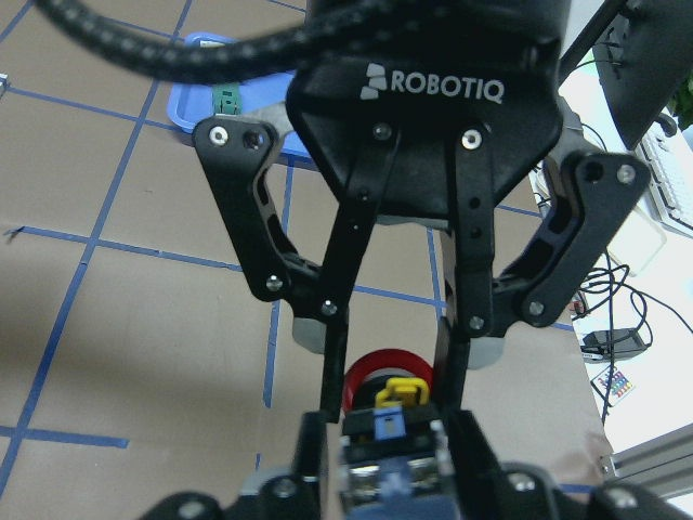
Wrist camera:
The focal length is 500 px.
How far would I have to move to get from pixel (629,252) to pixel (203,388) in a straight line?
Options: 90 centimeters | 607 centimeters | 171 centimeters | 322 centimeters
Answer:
90 centimeters
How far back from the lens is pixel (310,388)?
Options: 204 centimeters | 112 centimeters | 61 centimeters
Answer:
61 centimeters
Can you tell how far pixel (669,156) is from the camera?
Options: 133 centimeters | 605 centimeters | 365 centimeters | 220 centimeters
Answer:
133 centimeters
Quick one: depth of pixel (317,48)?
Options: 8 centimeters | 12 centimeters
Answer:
12 centimeters
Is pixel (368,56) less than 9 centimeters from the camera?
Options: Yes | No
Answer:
No
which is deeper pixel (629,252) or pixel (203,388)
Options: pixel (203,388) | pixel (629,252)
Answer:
pixel (629,252)
